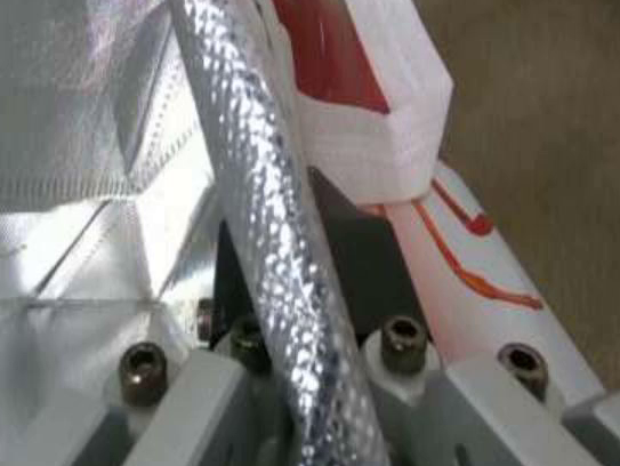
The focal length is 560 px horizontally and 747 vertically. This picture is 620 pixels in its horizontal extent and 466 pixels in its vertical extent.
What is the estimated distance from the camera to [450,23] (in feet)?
3.69

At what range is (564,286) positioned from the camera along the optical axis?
841 mm

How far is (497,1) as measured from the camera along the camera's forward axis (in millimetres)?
1123

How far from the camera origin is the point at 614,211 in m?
0.88

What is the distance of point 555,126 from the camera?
970 millimetres

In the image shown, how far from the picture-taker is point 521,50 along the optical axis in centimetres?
105.4

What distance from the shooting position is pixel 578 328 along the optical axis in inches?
31.88

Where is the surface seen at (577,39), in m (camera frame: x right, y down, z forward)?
(0.480, -0.265, 1.041)

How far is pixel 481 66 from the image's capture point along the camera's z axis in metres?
1.06

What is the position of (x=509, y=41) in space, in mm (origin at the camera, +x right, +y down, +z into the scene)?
(373, -272, 1071)

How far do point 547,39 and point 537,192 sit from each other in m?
0.27

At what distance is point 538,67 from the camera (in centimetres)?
103.1

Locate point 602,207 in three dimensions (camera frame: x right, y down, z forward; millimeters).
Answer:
(438, -31, 886)
